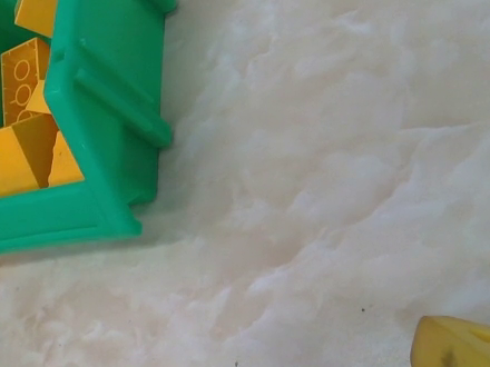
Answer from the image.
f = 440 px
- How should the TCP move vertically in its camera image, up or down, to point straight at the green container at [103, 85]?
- Up
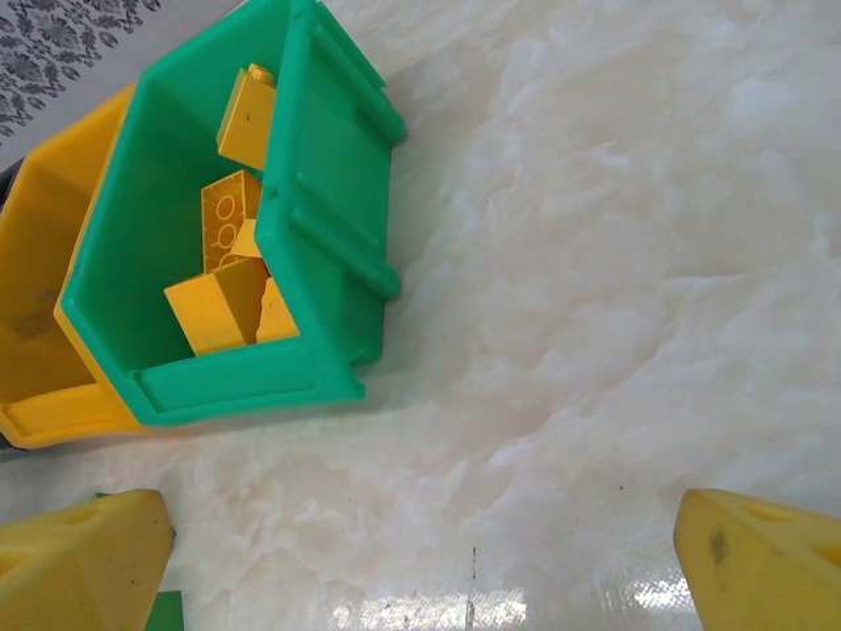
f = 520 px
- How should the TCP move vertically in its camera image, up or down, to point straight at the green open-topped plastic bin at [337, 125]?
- Up
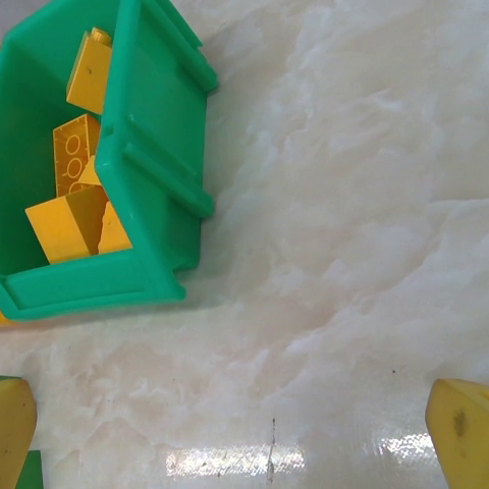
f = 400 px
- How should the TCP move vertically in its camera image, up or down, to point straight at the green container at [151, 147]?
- Up
